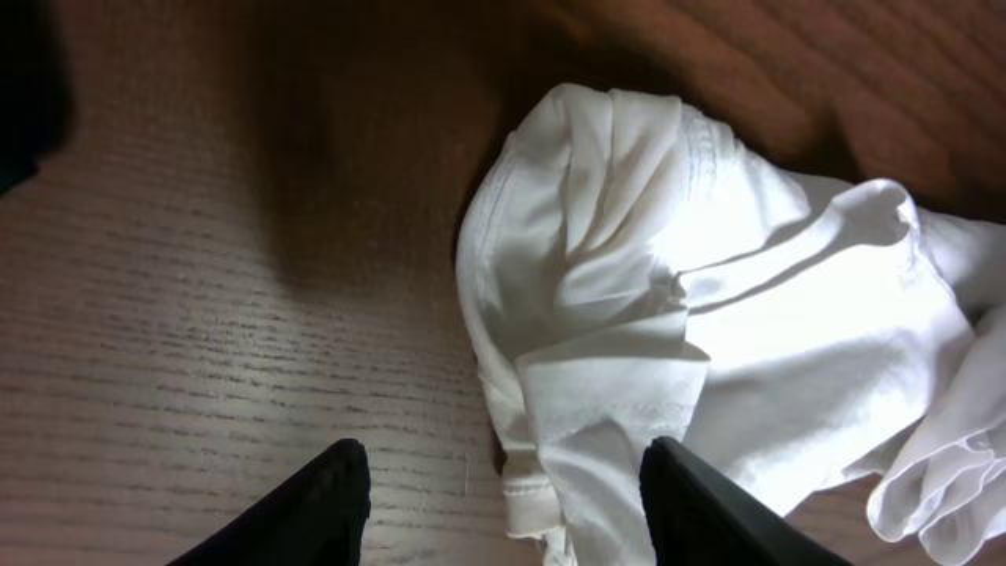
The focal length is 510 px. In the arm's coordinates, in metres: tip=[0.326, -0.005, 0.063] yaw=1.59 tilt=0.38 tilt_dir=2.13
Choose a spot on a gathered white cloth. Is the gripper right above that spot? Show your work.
Gathered white cloth: at (720, 301)
Going straight down, the gripper lands at: (427, 331)
Error right in the image ≈ 0.088 m
Error up in the image ≈ 0.011 m
Image right, in the arm's axes = (cos(yaw), sin(yaw)) = (cos(1.59), sin(1.59)) = (-0.019, 1.000)
Image up, in the arm's axes = (-sin(yaw), cos(yaw)) = (-1.000, -0.019)
Move = error right * image right + error up * image up = 0.088 * (-0.019, 1.000) + 0.011 * (-1.000, -0.019) = (-0.013, 0.088) m
Goal = tip + move = (0.326, -0.005) + (-0.013, 0.088) = (0.313, 0.083) m
Length of the move = sqrt((-0.013)^2 + 0.088^2) = 0.089 m
Lined up (within 0.02 m)? 0.089 >= 0.02, so no
